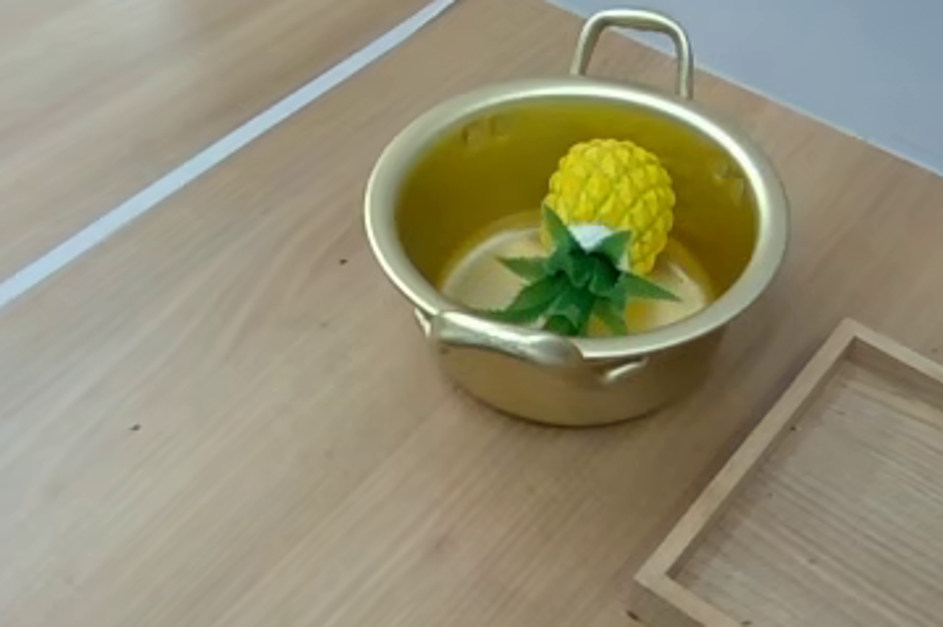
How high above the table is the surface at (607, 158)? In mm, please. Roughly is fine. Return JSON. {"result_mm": 61}
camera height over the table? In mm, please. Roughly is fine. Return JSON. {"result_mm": 338}
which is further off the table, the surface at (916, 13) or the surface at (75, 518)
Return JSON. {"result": "surface at (916, 13)"}
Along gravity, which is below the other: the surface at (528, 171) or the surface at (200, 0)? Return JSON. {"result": "surface at (200, 0)"}
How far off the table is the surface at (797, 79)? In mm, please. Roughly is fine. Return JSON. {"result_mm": 18}
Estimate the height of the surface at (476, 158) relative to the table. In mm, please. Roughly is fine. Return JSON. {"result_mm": 46}
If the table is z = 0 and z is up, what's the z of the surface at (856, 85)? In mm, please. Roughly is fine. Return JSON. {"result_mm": 28}
